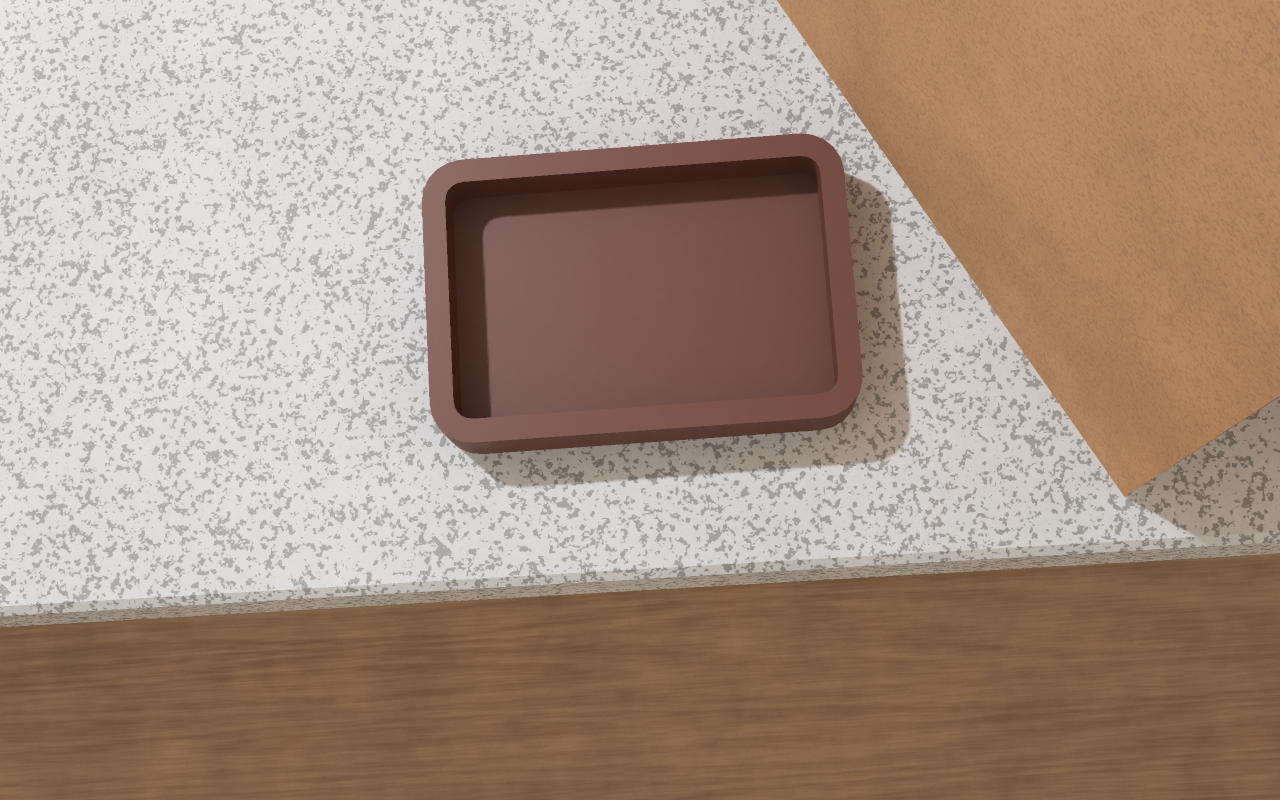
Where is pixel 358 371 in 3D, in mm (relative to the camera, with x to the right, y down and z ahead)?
(-64, -6, 392)

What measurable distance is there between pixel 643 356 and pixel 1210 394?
13.2 centimetres

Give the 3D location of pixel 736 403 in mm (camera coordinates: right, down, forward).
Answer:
(21, 1, 371)

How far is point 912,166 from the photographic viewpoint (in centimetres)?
38.1

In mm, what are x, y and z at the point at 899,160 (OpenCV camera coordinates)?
(58, -54, 388)

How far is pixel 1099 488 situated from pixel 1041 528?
0.051ft

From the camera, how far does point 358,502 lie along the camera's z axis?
0.39 metres

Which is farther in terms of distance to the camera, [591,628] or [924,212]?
[591,628]

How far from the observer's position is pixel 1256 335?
266mm

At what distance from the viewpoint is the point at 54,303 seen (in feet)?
1.31

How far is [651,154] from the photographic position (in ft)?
1.26

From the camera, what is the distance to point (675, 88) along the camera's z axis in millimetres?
401

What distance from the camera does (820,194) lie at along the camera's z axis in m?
0.38

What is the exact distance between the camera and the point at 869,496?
38.0 centimetres

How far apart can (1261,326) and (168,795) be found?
0.99m

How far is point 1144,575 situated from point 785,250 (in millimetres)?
805

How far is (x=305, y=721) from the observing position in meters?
1.13

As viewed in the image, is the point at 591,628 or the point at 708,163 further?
the point at 591,628

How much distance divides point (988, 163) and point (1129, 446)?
0.220ft

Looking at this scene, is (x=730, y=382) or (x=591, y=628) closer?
(x=730, y=382)

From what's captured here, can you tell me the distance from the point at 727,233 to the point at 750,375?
3.3 cm
